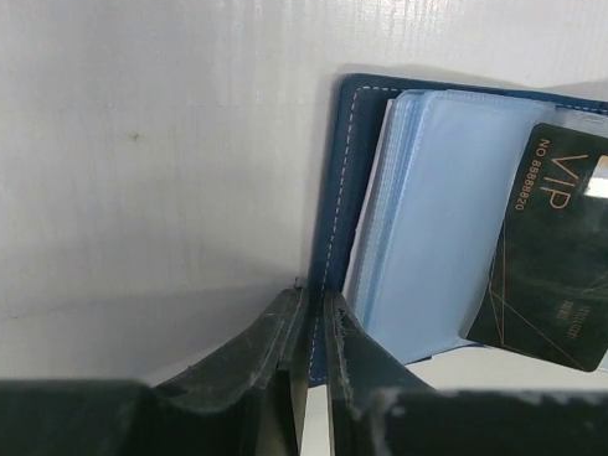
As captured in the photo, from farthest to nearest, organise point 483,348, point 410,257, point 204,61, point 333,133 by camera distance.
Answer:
point 483,348
point 410,257
point 333,133
point 204,61

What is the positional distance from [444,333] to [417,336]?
1.4 centimetres

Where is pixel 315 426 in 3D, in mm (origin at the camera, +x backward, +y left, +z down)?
(-179, -5, 75)

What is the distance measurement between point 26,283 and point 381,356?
0.275 feet

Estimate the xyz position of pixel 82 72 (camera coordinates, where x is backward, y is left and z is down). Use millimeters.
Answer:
(-104, 46, -32)

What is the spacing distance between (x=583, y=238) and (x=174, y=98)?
5.59 inches

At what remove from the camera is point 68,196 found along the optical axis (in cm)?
11.2

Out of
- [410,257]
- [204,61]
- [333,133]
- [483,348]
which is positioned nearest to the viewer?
[204,61]

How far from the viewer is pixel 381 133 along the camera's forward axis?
13.8 cm

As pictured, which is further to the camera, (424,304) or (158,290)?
(424,304)

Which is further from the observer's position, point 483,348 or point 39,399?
point 483,348

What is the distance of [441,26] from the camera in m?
0.137

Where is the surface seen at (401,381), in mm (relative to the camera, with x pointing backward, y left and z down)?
(-78, -16, 25)

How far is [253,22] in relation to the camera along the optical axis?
11.5cm

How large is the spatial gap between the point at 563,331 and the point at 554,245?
35 mm

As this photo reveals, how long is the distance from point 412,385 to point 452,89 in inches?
3.95

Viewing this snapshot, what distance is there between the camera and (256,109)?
12.3 cm

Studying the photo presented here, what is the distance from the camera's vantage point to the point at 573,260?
16.8 cm

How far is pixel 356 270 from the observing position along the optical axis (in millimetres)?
151

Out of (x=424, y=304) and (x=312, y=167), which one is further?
(x=424, y=304)

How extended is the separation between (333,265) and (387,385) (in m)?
0.075

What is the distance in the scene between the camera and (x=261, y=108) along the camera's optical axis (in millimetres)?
124

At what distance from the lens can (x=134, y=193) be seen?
0.388 feet
